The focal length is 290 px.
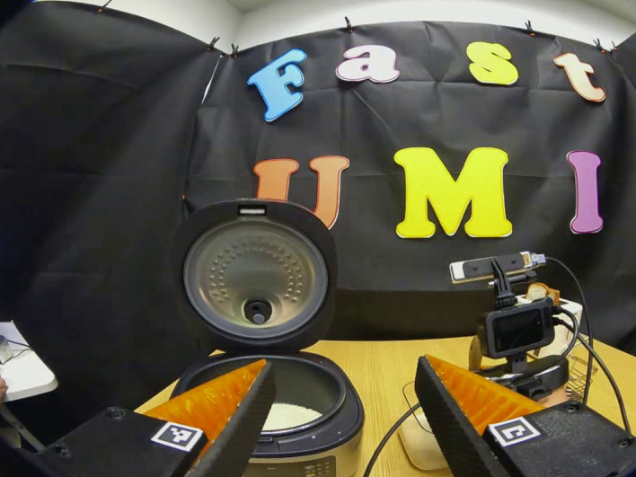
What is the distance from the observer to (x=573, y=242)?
0.587 m

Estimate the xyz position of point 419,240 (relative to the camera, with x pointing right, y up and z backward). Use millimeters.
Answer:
(287, -5, -769)

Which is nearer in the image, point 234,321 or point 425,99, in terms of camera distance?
point 234,321

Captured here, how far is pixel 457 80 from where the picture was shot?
27.95 inches

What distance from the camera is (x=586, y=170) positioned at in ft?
1.786

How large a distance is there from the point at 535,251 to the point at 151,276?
3.908ft

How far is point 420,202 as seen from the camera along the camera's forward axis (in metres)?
0.768

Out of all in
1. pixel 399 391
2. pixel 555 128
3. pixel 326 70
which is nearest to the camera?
pixel 399 391

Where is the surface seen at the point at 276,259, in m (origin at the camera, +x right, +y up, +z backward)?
(-0.056, -0.031, -0.378)

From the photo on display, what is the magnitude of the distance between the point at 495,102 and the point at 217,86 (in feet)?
3.393

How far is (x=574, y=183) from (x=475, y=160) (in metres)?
0.334

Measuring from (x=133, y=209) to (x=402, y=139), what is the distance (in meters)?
0.882

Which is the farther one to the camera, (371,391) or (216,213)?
(371,391)

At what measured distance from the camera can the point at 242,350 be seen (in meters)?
0.376

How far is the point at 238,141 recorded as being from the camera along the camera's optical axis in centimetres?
94.9

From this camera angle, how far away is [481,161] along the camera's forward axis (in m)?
0.694

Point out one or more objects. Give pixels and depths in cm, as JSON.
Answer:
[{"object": "rice cooker", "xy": [304, 443], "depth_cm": 19.2}]

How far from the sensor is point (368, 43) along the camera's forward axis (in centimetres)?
82.6
